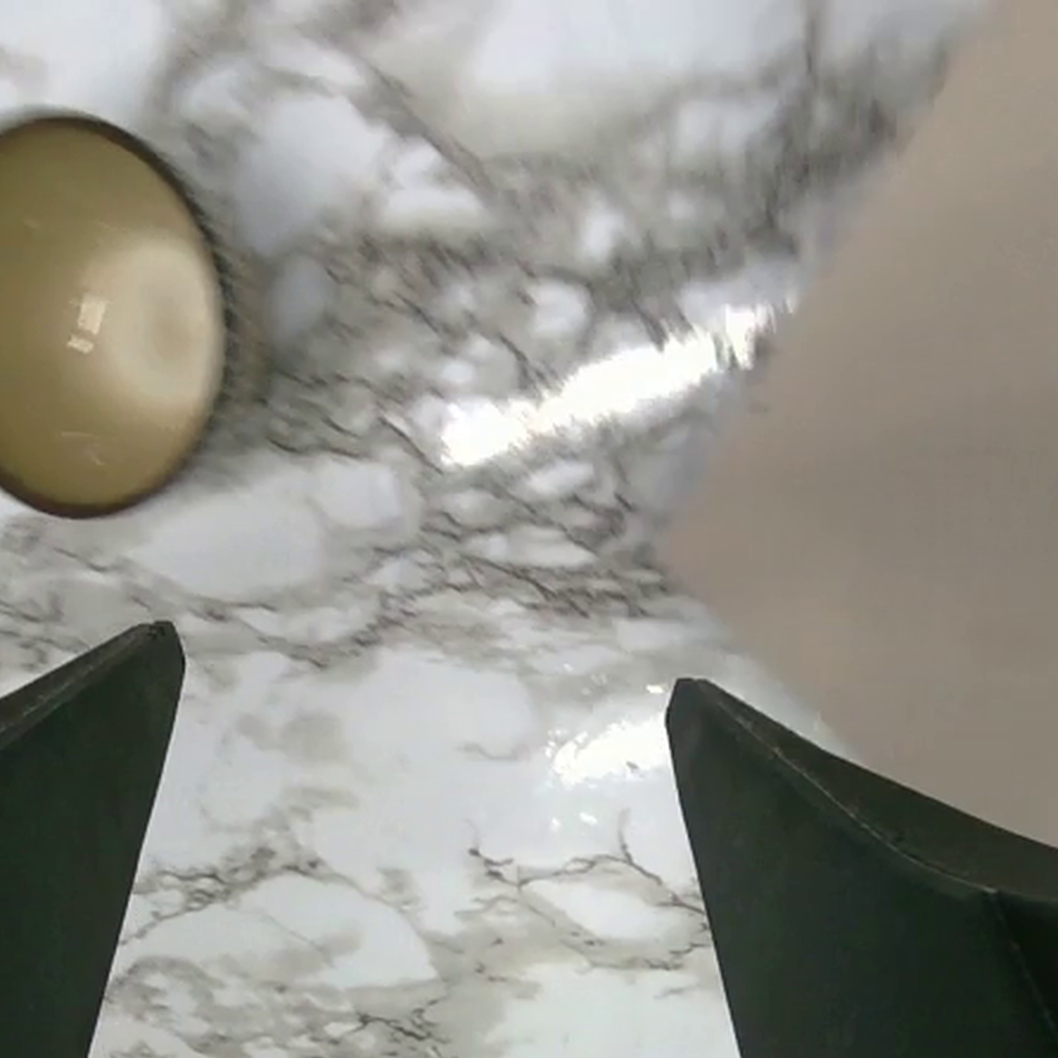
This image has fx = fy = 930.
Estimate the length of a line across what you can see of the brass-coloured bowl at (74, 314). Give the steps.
Real size: about 11.0 cm
Opposite edges: (20, 124), (122, 509)
Size in the image = sqrt((122 - 20)^2 + (509 - 124)^2) = 398 px
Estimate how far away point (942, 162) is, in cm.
23.3
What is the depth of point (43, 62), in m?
0.313
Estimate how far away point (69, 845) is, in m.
0.114
